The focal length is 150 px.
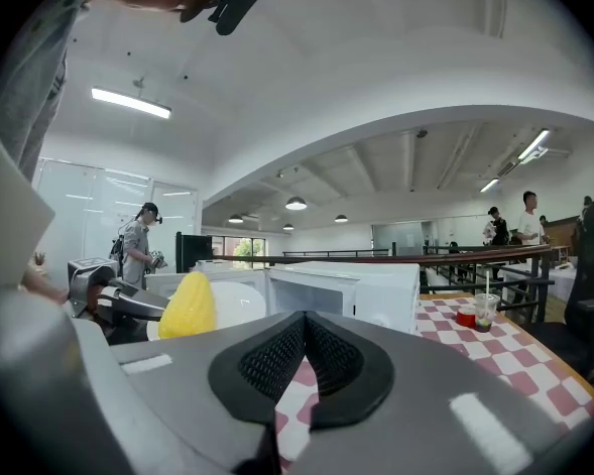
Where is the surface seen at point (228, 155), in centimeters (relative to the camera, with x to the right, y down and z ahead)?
(-133.1, -155.5, 258.7)

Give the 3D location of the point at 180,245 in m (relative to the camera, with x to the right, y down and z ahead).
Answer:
(-1.010, 0.074, 1.146)

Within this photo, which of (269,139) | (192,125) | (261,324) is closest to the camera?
(261,324)

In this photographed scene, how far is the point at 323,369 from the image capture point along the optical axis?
79 millimetres

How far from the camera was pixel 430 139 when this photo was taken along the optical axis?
2296 mm

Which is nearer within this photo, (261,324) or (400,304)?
(261,324)

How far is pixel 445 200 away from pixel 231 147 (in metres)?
6.223

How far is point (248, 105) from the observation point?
2.195m

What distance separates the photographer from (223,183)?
257.4 cm

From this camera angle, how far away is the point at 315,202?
16.284 feet

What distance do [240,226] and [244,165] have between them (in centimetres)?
343.9

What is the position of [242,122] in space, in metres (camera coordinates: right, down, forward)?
(-1.041, -2.129, 2.354)

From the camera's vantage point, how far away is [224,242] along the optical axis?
5.313 m

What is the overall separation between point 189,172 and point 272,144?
216.1cm

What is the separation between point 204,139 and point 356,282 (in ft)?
12.962

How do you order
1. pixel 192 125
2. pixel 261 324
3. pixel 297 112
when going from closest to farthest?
pixel 261 324
pixel 297 112
pixel 192 125

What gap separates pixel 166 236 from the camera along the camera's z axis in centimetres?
257.5

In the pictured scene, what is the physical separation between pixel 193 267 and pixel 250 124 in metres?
2.406

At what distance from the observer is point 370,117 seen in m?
1.078

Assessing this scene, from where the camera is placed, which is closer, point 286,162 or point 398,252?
point 286,162

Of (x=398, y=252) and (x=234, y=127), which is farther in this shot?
(x=398, y=252)

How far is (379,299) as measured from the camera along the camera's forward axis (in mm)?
227

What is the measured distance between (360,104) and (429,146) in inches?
115.15
